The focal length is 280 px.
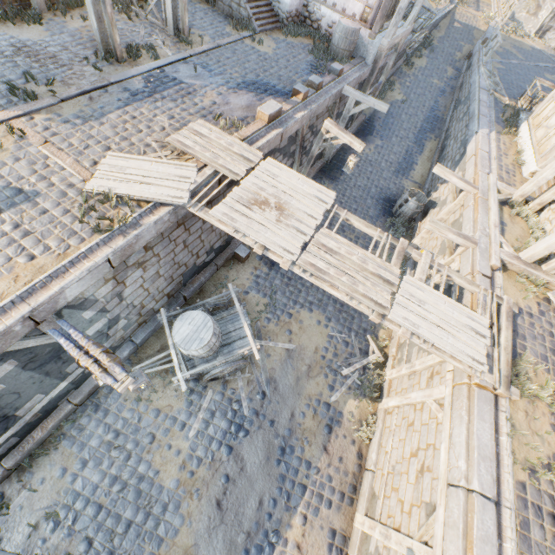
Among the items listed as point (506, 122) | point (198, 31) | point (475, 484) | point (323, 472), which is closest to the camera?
point (475, 484)

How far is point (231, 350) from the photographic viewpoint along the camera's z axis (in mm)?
7109

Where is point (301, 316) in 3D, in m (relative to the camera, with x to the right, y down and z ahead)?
(0.77, 1.28, 8.98)

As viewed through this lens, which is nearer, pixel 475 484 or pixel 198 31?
pixel 475 484

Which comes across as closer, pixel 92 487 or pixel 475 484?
pixel 475 484

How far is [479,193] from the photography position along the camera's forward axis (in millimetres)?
8516

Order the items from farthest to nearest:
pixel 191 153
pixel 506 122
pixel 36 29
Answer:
pixel 506 122
pixel 36 29
pixel 191 153

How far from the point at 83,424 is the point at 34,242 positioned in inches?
169

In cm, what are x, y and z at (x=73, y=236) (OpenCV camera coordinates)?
(-379, -76, 515)

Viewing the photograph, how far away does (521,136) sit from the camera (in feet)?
36.6

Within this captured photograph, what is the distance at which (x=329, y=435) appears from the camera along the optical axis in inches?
292

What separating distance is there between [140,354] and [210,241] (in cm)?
363

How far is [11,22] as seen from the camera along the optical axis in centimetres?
792

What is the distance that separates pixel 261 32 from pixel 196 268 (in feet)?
33.7

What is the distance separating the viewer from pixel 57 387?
5.87m

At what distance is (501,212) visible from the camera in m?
8.50

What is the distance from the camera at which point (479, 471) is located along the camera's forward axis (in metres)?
4.46

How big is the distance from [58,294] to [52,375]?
222 cm

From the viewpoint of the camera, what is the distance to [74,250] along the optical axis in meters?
5.02

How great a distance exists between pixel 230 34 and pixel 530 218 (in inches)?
485

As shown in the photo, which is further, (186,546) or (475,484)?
(186,546)

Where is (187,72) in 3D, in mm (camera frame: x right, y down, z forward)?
(-2812, -6426, 8695)

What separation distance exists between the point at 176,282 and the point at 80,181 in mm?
3163
